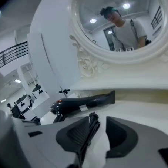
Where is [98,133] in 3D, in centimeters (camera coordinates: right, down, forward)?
(3.9, 15.5, 13.3)

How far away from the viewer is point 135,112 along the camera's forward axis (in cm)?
12.3

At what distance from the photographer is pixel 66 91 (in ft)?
2.386

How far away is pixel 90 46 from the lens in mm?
259

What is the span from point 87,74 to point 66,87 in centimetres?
54.7

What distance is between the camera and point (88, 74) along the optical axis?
369 millimetres

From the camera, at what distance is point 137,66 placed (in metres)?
0.155

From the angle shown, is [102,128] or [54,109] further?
[54,109]

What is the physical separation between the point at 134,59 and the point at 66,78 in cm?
68.7

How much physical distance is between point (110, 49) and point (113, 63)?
6.9cm

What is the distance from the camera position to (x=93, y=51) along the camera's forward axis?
0.265 metres

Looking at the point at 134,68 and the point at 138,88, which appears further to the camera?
the point at 134,68

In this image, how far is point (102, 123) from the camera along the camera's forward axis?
15.7cm

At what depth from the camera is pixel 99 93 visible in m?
0.251

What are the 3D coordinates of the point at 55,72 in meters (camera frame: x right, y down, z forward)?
(-0.459, -0.180, 0.882)

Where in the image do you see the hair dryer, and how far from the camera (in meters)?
(84,101), 0.199 meters

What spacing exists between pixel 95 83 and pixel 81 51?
8.31 inches

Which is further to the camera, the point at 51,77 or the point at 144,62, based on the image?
the point at 51,77
